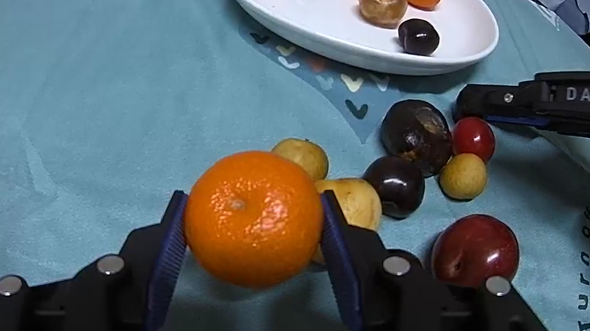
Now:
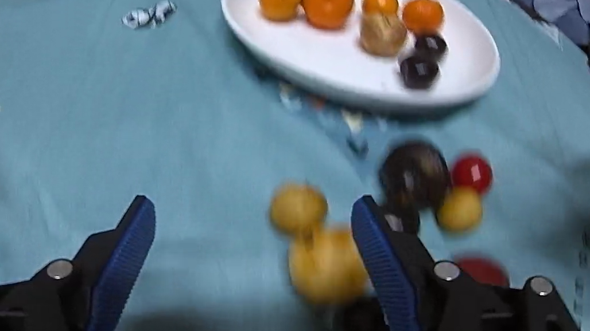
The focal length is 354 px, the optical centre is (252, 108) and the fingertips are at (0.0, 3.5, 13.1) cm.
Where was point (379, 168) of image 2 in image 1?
[379, 128]
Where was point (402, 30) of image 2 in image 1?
out of view
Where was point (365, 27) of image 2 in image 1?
out of view
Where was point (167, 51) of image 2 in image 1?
[163, 13]
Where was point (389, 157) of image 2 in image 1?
[390, 118]
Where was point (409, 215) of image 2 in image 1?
[412, 175]
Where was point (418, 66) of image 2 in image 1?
[417, 33]
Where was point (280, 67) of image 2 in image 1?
[278, 28]
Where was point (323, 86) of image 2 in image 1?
[323, 47]
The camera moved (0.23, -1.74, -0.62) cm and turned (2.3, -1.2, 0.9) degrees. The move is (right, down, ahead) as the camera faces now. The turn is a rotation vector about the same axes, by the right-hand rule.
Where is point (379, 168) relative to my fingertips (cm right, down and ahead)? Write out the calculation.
In image 1: (379, 128)
Lens distortion: too large to triangulate
Depth by eye ≈ 19.1 cm
Right of the camera ≈ 7.3 cm
Down from the camera ≈ 3.4 cm
From the fingertips = (right, down, depth) - fingertips = (7.3, 3.4, 19.1) - (0.0, 3.5, 13.1) = (7.3, -0.1, 6.0) cm
Between the fingers? no
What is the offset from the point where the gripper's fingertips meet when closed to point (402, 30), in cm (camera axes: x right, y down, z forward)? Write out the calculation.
In image 1: out of view, so can't triangulate
Depth by eye ≈ 26.6 cm
Right of the camera ≈ 12.3 cm
Down from the camera ≈ -6.5 cm
From the fingertips = (right, down, depth) - fingertips = (12.3, -6.5, 26.6) - (0.0, 3.5, 13.1) = (12.3, -10.0, 13.5) cm
Between the fingers? no
